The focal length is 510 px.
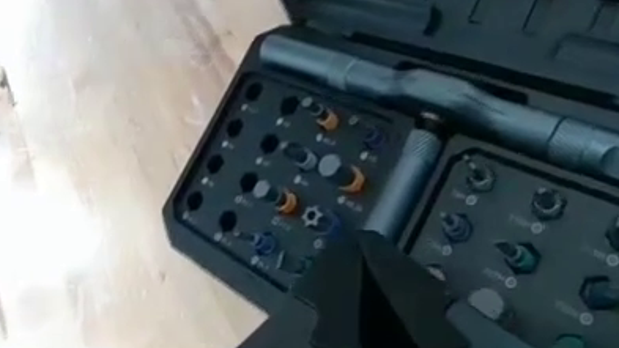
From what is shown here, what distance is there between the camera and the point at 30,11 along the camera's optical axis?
1.121ft

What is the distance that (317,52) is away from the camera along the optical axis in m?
0.171

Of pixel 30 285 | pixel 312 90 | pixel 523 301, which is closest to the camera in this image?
pixel 523 301

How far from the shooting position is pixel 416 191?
0.458ft

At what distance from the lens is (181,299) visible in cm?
20.1

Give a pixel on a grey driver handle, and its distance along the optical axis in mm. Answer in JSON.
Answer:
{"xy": [490, 126], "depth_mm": 133}

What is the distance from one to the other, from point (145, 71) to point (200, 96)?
1.82 inches

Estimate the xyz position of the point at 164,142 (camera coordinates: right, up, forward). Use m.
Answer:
(-0.066, 0.014, 0.233)

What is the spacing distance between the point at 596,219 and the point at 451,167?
0.038 meters

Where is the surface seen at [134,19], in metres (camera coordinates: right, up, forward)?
(-0.094, 0.083, 0.274)

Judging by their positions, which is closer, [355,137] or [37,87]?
[355,137]

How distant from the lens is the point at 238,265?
162mm

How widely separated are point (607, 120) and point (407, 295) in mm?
83

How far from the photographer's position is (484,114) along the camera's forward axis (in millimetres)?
134

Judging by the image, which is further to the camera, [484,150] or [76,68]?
[76,68]

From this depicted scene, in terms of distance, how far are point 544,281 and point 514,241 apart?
1.1 cm

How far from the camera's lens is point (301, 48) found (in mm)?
175

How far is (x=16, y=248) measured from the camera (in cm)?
27.0
